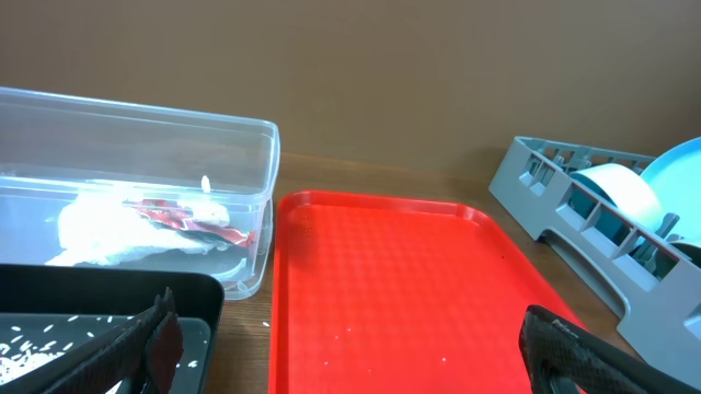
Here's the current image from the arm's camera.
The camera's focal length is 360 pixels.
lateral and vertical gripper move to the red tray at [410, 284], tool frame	6.2 cm to the right, 17.2 cm down
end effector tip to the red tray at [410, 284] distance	29.0 cm
